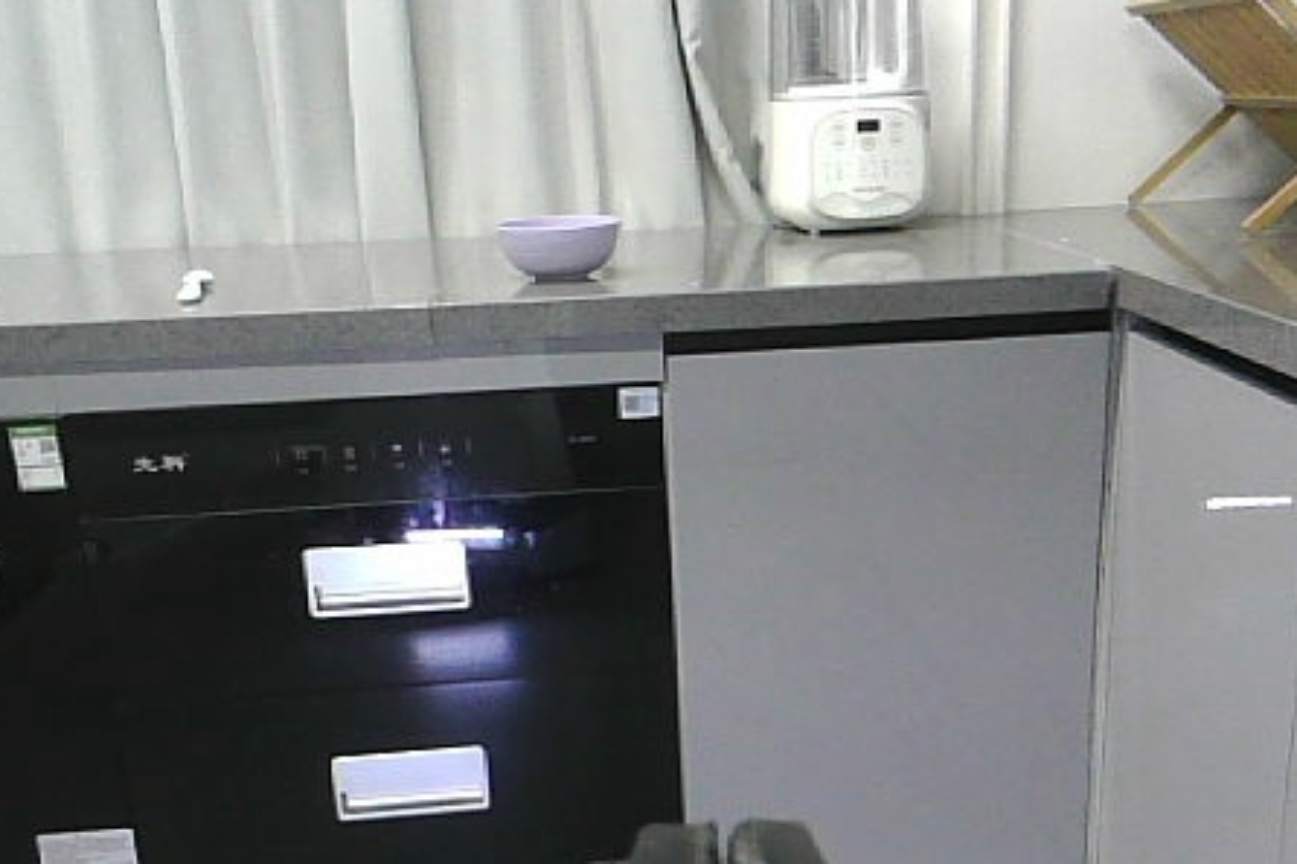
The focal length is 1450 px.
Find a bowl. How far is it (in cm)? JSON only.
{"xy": [548, 248], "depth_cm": 148.9}
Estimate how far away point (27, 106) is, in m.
1.916
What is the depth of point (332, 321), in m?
1.397
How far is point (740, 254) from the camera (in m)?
1.704
